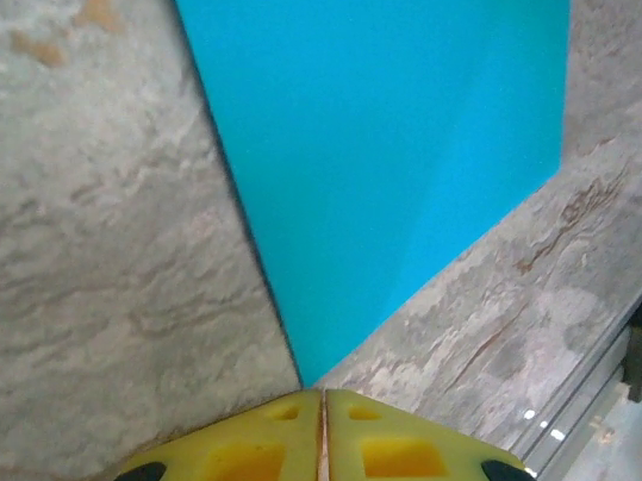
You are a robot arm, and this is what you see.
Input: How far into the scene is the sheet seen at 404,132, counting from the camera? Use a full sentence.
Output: The distance between the lens and the sheet seen at 404,132 is 8.5 cm.
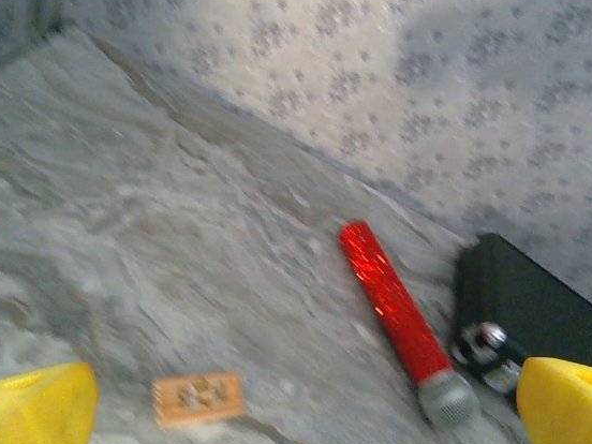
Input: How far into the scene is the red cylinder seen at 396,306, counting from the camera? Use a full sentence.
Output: The distance between the lens and the red cylinder seen at 396,306 is 42.8 cm.
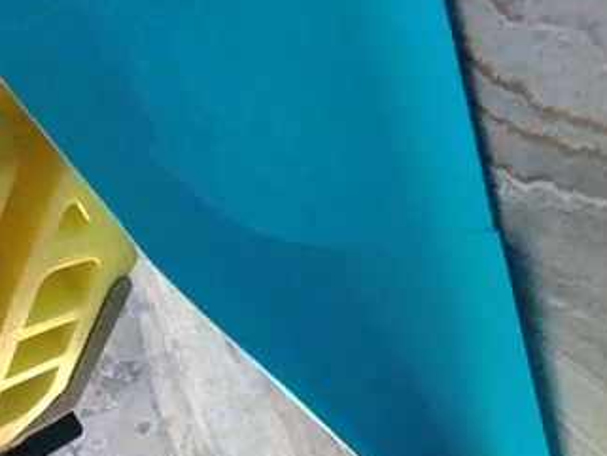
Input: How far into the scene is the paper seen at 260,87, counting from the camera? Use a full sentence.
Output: The distance between the lens and the paper seen at 260,87 is 8.1 cm.
